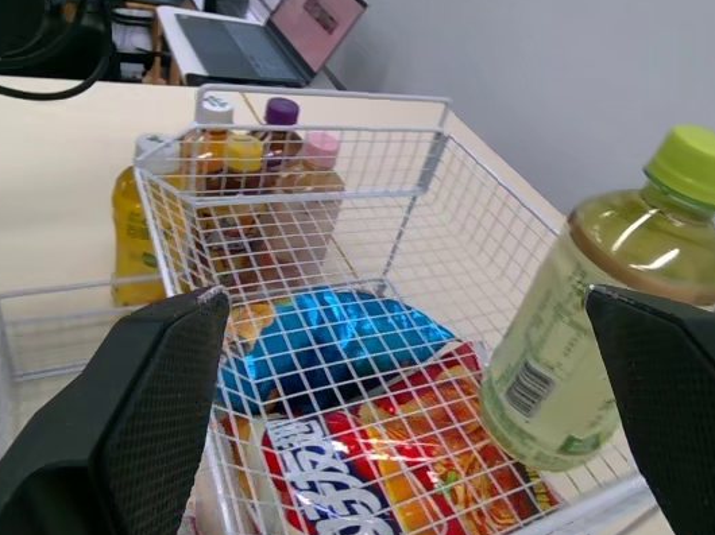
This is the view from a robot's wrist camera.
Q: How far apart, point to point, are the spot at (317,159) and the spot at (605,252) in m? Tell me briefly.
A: Straight line: 0.286m.
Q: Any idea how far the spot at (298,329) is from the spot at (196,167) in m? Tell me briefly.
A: The distance is about 0.121m.
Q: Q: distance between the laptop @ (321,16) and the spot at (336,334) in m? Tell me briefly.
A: About 1.036m, straight-line.
